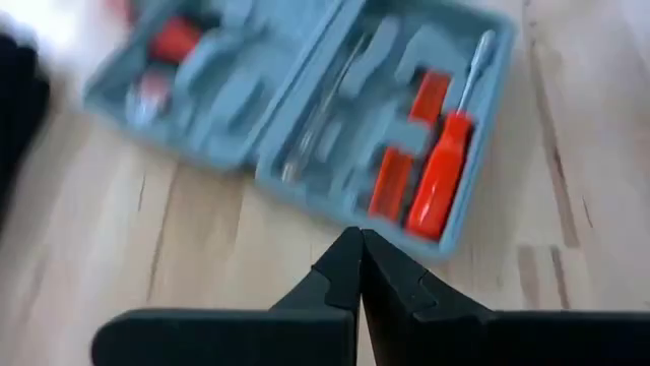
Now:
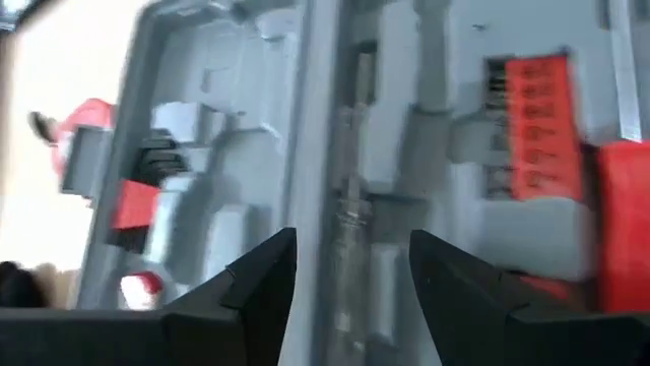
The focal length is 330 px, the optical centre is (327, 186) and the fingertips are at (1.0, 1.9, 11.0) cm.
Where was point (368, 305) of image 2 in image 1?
[319, 143]
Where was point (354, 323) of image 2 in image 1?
[308, 147]
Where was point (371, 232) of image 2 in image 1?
[330, 119]
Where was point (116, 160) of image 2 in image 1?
[175, 4]
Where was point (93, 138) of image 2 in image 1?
out of view
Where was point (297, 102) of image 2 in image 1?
[321, 35]
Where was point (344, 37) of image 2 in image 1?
[358, 21]
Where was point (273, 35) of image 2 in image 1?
out of view
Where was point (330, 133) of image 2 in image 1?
[333, 60]
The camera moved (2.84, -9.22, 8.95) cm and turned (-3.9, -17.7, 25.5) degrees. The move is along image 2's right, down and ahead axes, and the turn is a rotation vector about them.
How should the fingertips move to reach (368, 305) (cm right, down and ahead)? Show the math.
Same point in image 1: (319, 143)
Lens distortion: small
Without the rotation = (319, 143) rotated by (3.9, 17.7, -25.5) degrees = (396, 104)
Parallax in y = 104 - 305 = -201 px
Pixels from centre = 104 - 186 = -82 px
Depth = (focal length * move down - pixels from centre * move ahead) / parallax = (330 * (-9.22) - (-82) * 8.95) / (-201) = (-3042.6 - (-733.9)) / (-201) = -2308.7 / (-201) = 11.5 cm
Right of the camera = (x - centre x) * depth / focal length = (368 - 327) * 11.5 / 330 = 1.4 cm
Down from the camera = (y - centre y) * depth / focal length = (305 - 186) * 11.5 / 330 = 4.1 cm
Offset = (right, down, depth) - fingertips = (1.4, 4.1, 11.5) - (1.0, 1.9, 11.0) = (0.4, 2.2, 0.5) cm
Between the fingers? no
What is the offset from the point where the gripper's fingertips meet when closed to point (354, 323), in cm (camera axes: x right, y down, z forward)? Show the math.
Same point in image 1: (308, 147)
Lens distortion: small
Without the rotation = (308, 147) rotated by (3.9, 17.7, -25.5) degrees = (388, 113)
Parallax in y = 113 - 323 = -210 px
Pixels from centre = 113 - 186 = -73 px
Depth = (focal length * move down - pixels from centre * move ahead) / parallax = (330 * (-9.22) - (-73) * 8.95) / (-210) = (-3042.6 - (-653.35)) / (-210) = -2389.25 / (-210) = 11.4 cm
Right of the camera = (x - centre x) * depth / focal length = (354 - 327) * 11.4 / 330 = 0.9 cm
Down from the camera = (y - centre y) * depth / focal length = (323 - 186) * 11.4 / 330 = 4.7 cm
Offset = (right, down, depth) - fingertips = (0.9, 4.7, 11.4) - (1.0, 1.9, 11.0) = (-0.1, 2.8, 0.4) cm
Between the fingers? no
